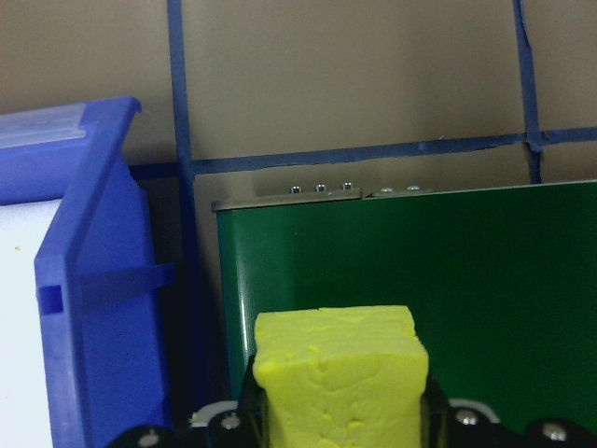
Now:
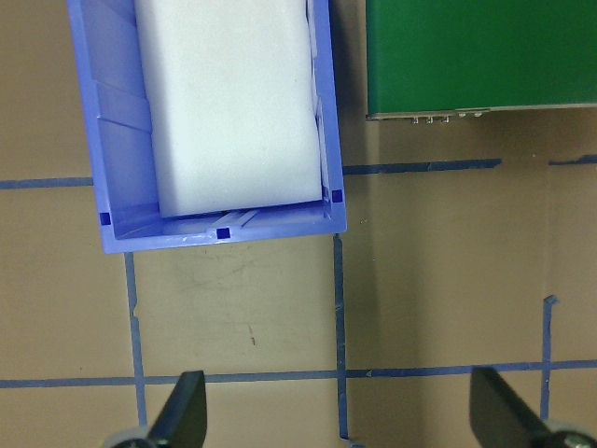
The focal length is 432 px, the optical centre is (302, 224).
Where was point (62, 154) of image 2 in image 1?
out of view
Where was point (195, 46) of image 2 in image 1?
out of view
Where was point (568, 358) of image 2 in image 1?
out of view
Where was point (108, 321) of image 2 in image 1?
out of view
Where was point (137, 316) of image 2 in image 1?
out of view
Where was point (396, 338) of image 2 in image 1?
out of view
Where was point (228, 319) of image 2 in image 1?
out of view
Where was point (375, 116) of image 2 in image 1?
out of view
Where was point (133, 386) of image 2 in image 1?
out of view
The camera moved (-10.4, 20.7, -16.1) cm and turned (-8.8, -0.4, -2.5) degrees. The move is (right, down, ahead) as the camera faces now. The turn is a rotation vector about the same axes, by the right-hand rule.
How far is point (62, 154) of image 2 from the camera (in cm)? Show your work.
In image 1: out of view, so can't triangulate
Estimated depth ≈ 48.5 cm
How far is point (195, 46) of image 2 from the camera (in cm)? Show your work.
In image 1: out of view, so can't triangulate
Estimated depth ≈ 43.1 cm
